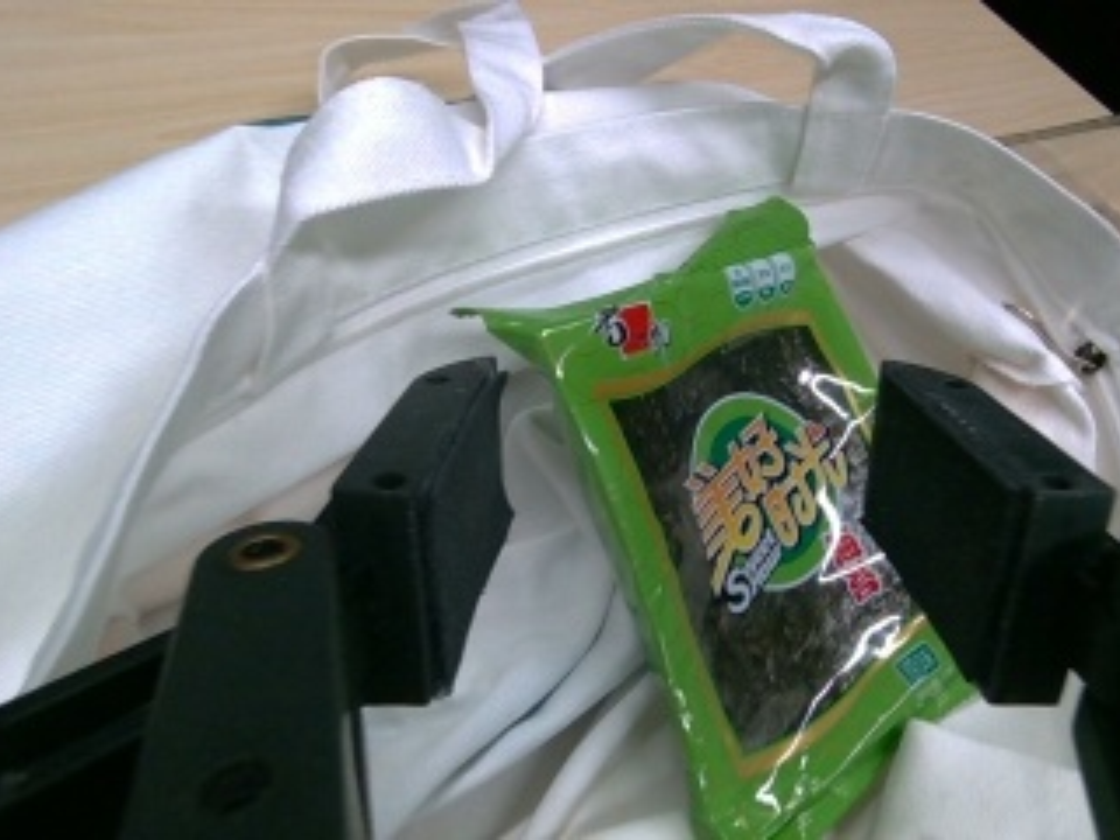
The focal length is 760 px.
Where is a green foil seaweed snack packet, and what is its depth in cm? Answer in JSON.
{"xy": [708, 369], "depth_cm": 19.0}
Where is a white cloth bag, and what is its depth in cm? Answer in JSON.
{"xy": [162, 348], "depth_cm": 14.6}
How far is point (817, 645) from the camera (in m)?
0.186
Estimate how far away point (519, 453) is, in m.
0.210
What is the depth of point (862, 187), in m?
0.237
